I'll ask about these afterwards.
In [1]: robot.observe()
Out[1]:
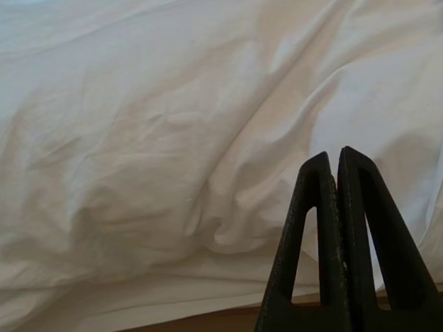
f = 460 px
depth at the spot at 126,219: 38.8 cm
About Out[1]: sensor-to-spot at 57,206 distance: 38.9 cm
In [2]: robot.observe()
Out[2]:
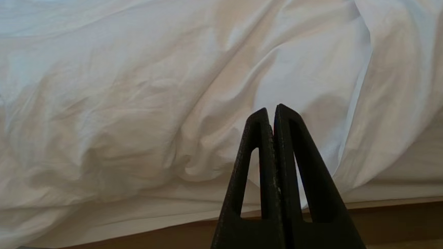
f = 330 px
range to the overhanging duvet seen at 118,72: 36.5 cm
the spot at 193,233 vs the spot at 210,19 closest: the spot at 210,19
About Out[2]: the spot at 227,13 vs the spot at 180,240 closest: the spot at 227,13
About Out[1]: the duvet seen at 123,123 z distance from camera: 37.2 cm
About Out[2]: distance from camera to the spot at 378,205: 53.1 cm
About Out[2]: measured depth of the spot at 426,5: 33.0 cm
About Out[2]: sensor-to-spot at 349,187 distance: 33.4 cm
